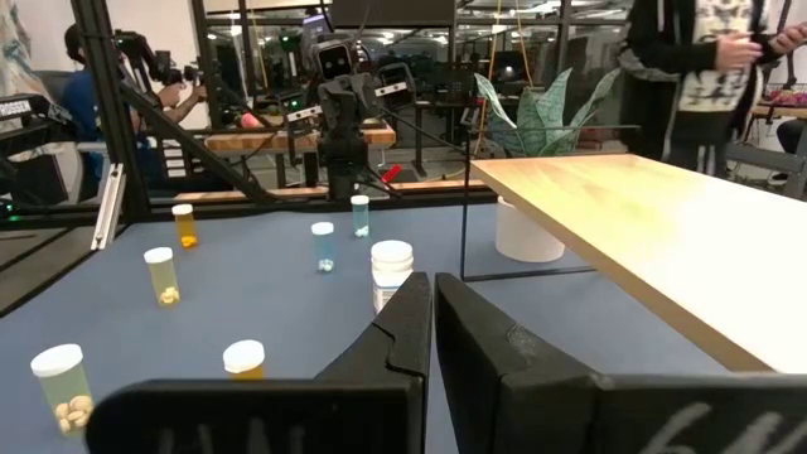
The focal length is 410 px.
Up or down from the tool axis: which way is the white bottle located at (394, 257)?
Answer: down
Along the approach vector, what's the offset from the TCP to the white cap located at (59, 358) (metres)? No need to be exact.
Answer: 0.13
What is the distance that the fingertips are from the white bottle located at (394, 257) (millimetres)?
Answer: 271
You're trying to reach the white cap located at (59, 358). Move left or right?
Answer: left
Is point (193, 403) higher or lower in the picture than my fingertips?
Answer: lower
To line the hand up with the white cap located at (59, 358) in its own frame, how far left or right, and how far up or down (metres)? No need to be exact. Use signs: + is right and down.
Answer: (-0.25, 0.13)
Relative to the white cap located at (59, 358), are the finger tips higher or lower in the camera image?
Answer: higher
